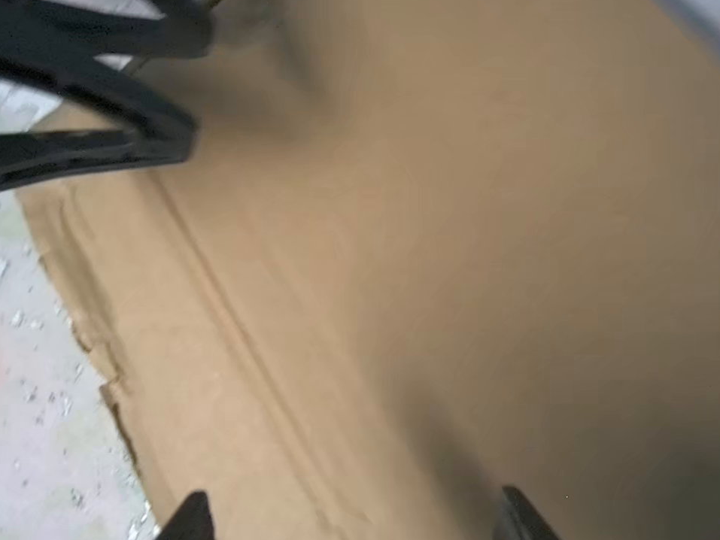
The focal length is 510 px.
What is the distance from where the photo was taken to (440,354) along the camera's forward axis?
0.149 metres

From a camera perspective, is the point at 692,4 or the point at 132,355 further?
the point at 692,4

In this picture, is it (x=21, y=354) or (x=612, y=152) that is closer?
(x=612, y=152)

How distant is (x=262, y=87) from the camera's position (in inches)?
6.82

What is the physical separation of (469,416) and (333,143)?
8.8 centimetres

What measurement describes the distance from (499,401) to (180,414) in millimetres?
97

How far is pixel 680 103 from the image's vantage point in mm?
145

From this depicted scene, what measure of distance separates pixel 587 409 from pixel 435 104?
9.3 cm

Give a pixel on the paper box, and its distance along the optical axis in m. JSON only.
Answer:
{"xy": [548, 222], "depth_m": 0.148}

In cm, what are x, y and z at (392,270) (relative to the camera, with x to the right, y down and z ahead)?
(1.0, 0.0, 15.5)

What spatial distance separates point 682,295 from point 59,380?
248 millimetres

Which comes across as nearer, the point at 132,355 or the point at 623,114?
the point at 623,114

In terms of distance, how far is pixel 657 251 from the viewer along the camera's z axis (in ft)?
0.464

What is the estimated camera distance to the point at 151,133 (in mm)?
125

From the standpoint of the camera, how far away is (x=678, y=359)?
0.449ft

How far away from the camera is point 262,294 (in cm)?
16.3

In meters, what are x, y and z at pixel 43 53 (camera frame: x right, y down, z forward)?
(-0.066, -0.042, 0.100)

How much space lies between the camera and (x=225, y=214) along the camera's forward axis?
0.555 feet
